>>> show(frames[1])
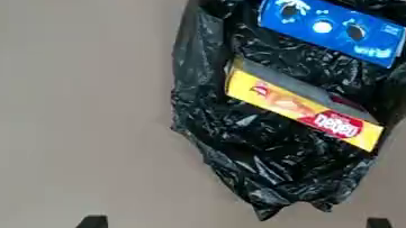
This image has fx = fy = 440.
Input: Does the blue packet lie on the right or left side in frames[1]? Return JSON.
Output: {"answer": "right"}
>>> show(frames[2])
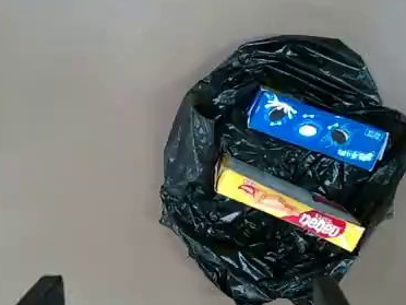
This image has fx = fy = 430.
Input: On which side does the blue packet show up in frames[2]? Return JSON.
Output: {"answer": "right"}
